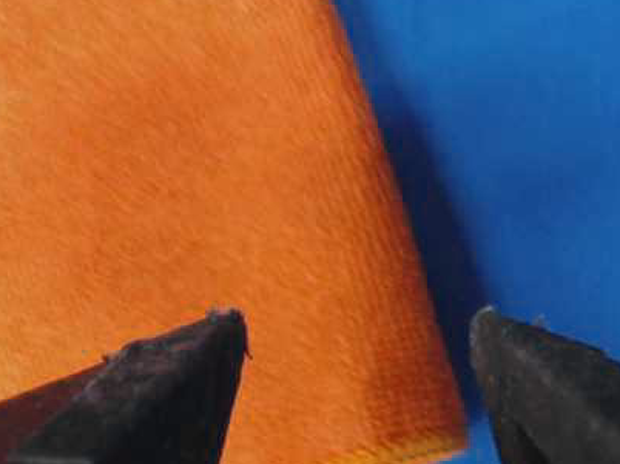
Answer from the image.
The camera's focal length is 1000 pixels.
Give me the range from the camera to pixel x=45, y=3. Use a full sentence. Pixel x=45, y=3 lies at roughly 0.253 m from the camera.
I want to know how far the towel at x=122, y=168 is from pixel x=45, y=3. Use a full sentence. Taking depth into account, the towel at x=122, y=168 and pixel x=45, y=3 are 0.047 m apart.
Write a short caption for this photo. Gripper over an orange cloth on blue
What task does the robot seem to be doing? Grasping or handling a cloth
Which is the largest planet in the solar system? Jupiter
Find the depth of pixel x=47, y=210. Use a full sentence. In camera coordinates, pixel x=47, y=210 has a depth of 0.244 m.
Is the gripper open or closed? Open
How far away does the towel at x=122, y=168 sit from the point where this was shot? Use a full sentence. Along the camera's viewing axis, the towel at x=122, y=168 is 0.242 m out.
